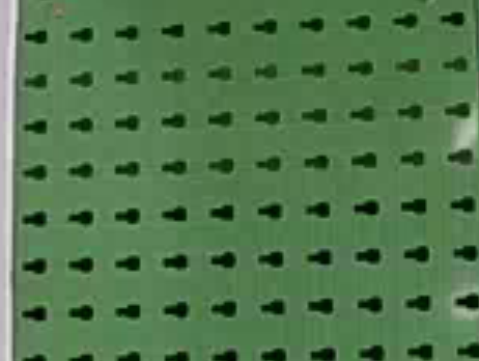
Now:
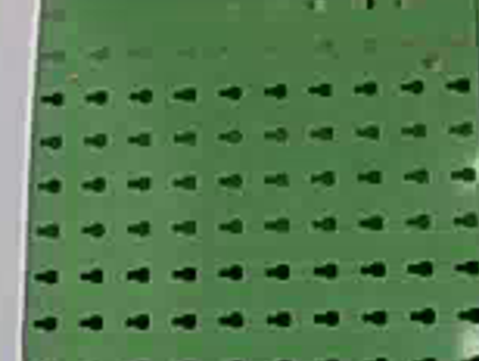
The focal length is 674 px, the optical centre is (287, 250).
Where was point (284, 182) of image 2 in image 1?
[275, 119]
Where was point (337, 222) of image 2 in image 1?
[330, 160]
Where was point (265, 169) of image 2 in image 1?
[256, 106]
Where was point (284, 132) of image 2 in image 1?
[275, 68]
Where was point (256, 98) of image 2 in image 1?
[245, 33]
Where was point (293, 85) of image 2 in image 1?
[284, 20]
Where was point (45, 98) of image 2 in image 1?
[28, 36]
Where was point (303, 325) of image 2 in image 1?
[295, 264]
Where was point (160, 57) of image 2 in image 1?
out of view
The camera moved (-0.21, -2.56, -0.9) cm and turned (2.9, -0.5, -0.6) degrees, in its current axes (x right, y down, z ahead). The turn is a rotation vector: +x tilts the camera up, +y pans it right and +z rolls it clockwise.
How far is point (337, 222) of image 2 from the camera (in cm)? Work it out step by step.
Match in image 1: (330, 160)
Lens distortion: small
Without the rotation = (330, 160) rotated by (-2.9, 0.5, 0.6) degrees = (336, 195)
Shift in y = 195 - 222 = -27 px
Pixels from centre = 195 - 250 = -55 px
Depth = (focal length · move down - pixels from centre · move ahead) / shift = (674 · (-2.56) - (-55) · (-0.9)) / (-27) = (-1725.44 - 49.5) / (-27) = -1774.94 / (-27) = 65.7 cm
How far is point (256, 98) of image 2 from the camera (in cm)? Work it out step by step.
Match in image 1: (245, 33)
Lens distortion: small
Without the rotation = (245, 33) rotated by (-2.9, 0.5, 0.6) degrees = (254, 70)
Shift in y = 70 - 98 = -28 px
Pixels from centre = 70 - 250 = -180 px
Depth = (focal length · move down - pixels from centre · move ahead) / shift = (674 · (-2.56) - (-180) · (-0.9)) / (-28) = (-1725.44 - 162) / (-28) = -1887.44 / (-28) = 67.4 cm
